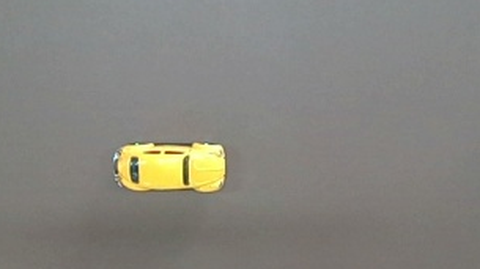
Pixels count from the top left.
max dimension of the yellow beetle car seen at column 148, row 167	4 in.
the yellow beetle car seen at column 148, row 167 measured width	2 in.
